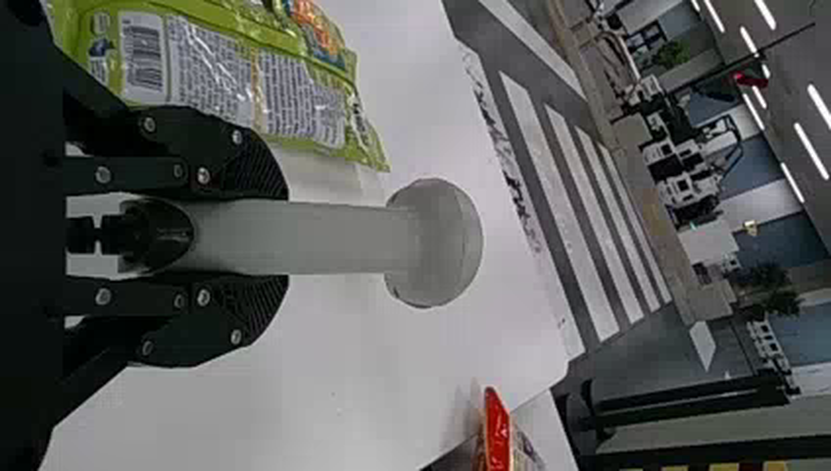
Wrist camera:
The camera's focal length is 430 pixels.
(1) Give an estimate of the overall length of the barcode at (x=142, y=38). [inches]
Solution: It's 1.3 in long.
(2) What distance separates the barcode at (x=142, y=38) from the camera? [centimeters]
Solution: 22.7 cm.
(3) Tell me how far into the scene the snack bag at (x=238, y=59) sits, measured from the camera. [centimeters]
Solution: Close to 26.8 cm.
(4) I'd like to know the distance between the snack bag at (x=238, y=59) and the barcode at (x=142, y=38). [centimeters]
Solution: I'd say 5.4 cm.
